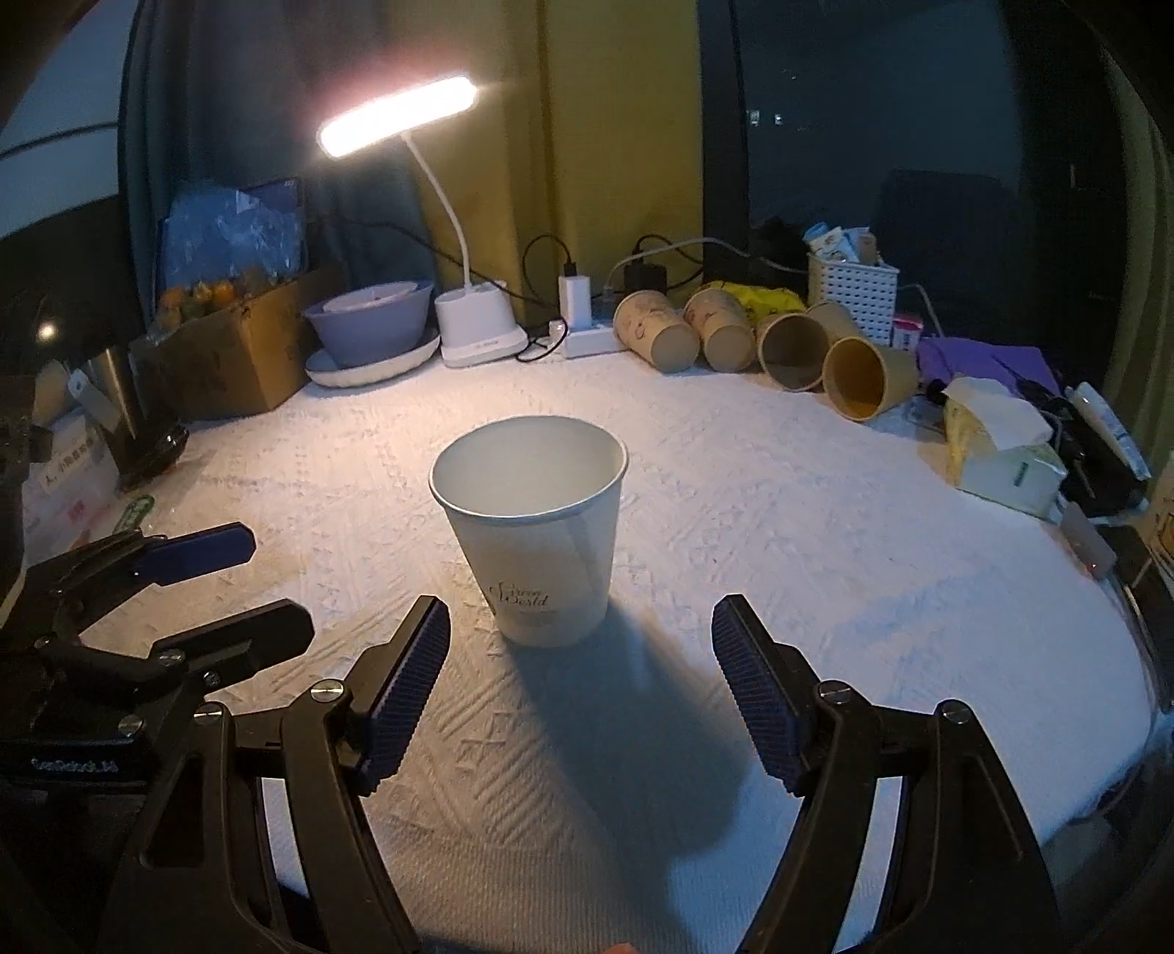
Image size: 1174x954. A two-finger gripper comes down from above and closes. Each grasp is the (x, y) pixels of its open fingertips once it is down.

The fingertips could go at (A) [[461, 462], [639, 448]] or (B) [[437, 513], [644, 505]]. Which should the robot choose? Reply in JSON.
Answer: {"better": "B", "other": "slips"}

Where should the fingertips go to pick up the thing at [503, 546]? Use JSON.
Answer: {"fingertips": [[423, 537], [648, 503]]}

